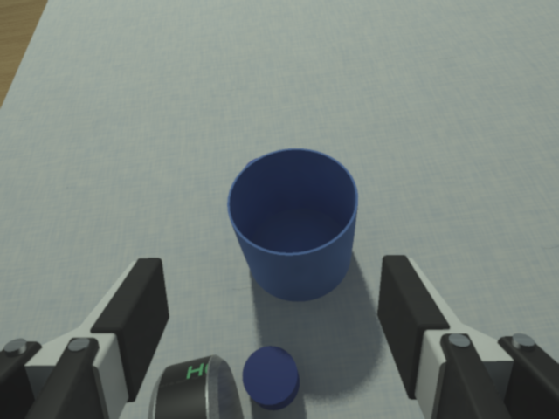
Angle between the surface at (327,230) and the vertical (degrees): 90°
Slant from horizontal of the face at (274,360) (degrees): 0°
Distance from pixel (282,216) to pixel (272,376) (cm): 13.5 cm
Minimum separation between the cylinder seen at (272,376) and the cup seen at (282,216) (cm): 4.0 cm
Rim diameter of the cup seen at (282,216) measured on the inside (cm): 8.3 cm
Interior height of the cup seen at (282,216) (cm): 7.3 cm
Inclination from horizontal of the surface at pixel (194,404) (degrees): 13°
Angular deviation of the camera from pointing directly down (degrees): 35°
